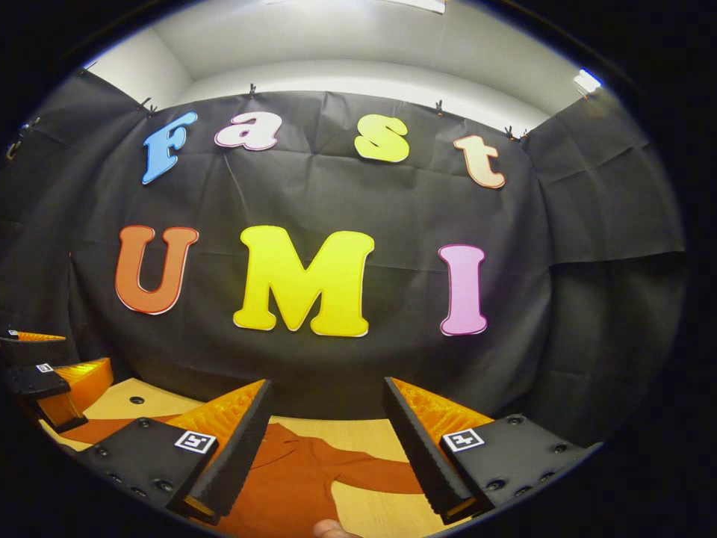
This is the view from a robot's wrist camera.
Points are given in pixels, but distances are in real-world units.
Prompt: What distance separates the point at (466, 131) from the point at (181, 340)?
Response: 1413 mm.

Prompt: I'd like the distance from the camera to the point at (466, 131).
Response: 850 mm.

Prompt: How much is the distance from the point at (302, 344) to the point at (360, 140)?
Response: 784 mm.

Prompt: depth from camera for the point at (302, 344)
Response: 580 mm.

